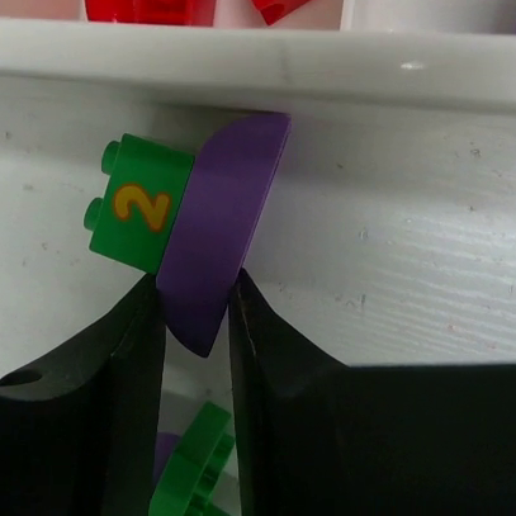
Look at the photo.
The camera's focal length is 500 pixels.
* **the curved purple brick near 236,161 measured length (cm):** 5.9
* **required jaw opening for the curved purple brick near 236,161 (cm):** 1.8
* **the green brick near 129,223 breadth (cm):** 1.8
* **longest extent of the green brick near 129,223 (cm):** 3.1
